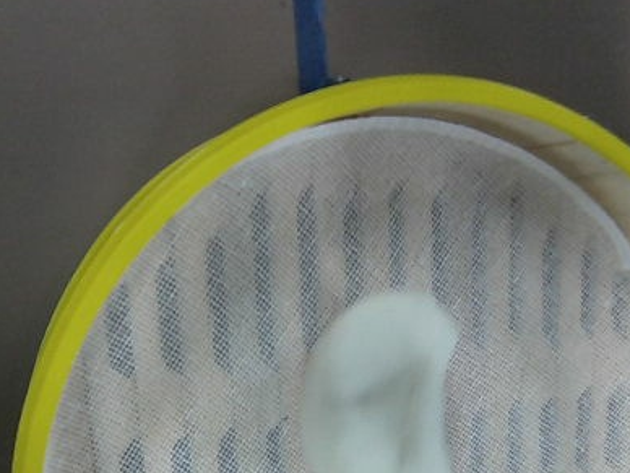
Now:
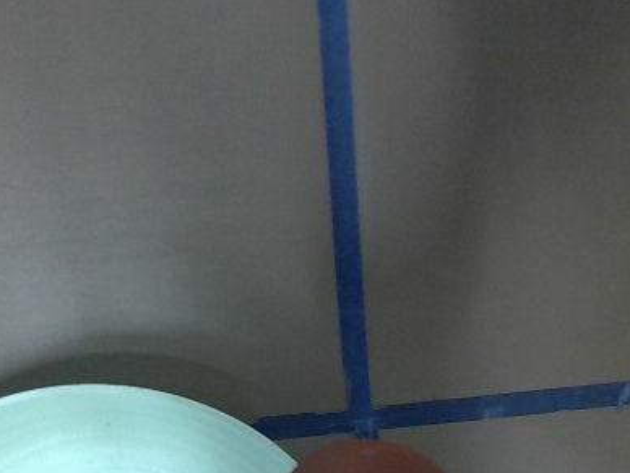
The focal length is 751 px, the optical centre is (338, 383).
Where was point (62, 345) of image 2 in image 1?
out of view
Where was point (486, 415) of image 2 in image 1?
out of view
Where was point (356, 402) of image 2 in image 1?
out of view
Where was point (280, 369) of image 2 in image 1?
out of view
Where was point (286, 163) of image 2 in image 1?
out of view
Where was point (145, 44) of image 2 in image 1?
out of view
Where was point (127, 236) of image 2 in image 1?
out of view
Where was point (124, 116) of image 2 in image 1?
out of view
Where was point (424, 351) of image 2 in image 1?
out of view
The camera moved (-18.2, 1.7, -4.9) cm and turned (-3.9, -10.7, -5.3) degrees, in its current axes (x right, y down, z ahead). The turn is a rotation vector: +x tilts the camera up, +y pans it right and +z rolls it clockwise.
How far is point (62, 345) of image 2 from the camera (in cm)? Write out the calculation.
Match in image 1: out of view, so can't triangulate
Estimated depth ≈ 29.1 cm
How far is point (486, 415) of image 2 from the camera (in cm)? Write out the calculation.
Match in image 1: out of view, so can't triangulate
Estimated depth ≈ 31.2 cm
